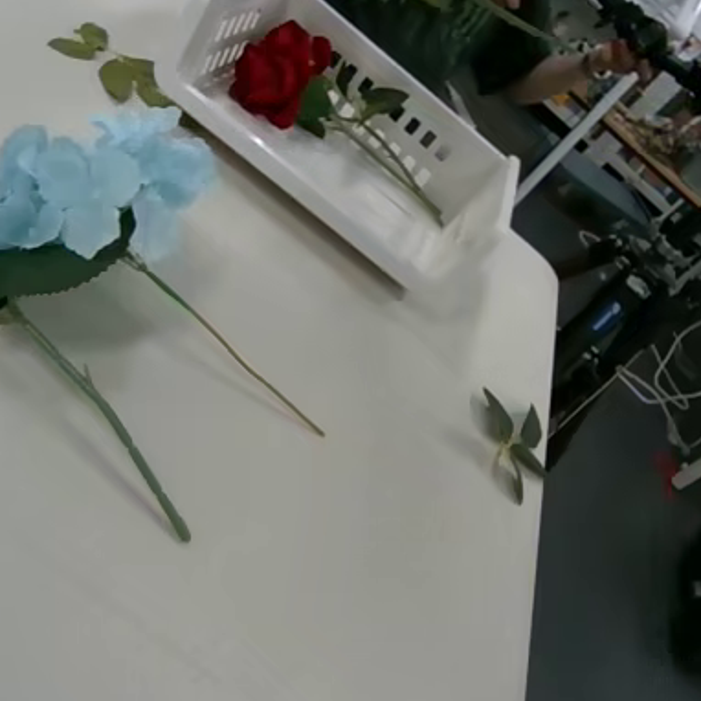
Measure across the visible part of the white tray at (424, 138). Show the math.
Physical span ≈ 35.2 cm
Edge pixels: (196, 2), (484, 250)
Span in the image = √((484 - 196)² + (250 - 2)²) = 380 px
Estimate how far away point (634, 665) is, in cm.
186.1
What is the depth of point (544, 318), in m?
0.946
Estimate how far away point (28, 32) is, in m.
0.653
